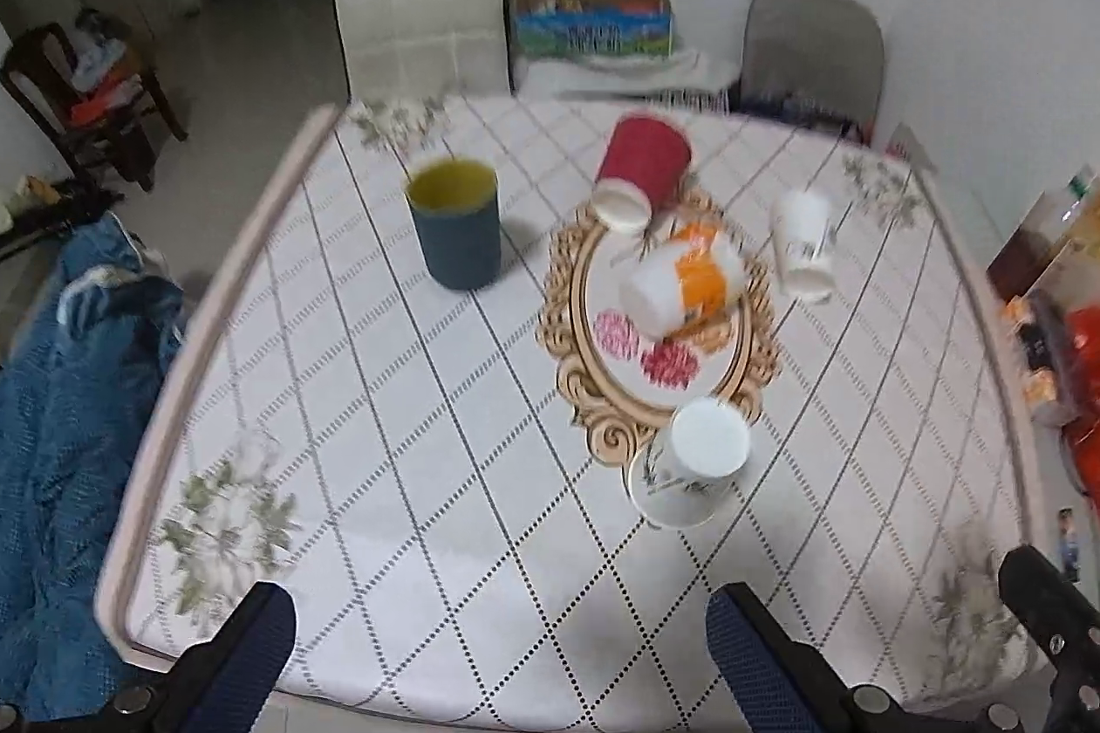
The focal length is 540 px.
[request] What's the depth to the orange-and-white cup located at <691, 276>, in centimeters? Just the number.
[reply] 38.0
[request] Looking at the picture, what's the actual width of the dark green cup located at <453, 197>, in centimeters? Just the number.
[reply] 6.5
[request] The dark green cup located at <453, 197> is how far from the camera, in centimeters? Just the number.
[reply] 40.9
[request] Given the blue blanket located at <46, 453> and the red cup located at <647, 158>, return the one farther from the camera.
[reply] blue blanket
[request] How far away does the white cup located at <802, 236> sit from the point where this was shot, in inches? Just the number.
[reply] 16.2
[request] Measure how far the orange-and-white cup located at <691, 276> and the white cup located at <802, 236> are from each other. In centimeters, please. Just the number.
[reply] 14.9
